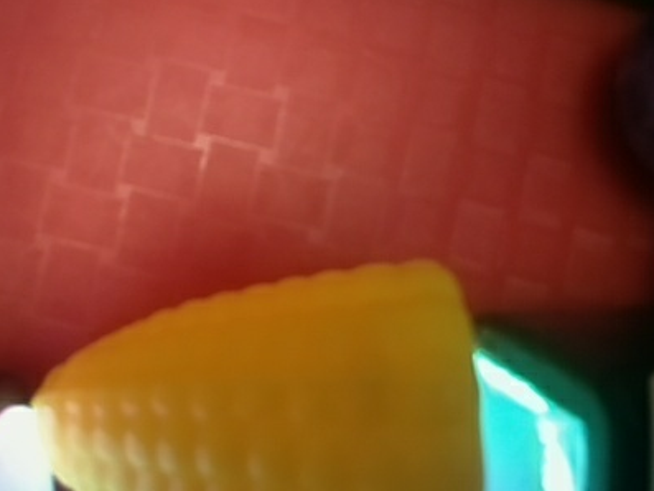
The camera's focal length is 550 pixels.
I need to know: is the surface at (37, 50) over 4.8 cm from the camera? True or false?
true
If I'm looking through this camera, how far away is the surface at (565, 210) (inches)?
3.0 in
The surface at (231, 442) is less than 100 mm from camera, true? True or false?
true
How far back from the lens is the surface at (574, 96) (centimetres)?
7.6 cm
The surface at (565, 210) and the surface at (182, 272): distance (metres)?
0.051 m
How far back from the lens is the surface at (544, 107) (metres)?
0.075 m
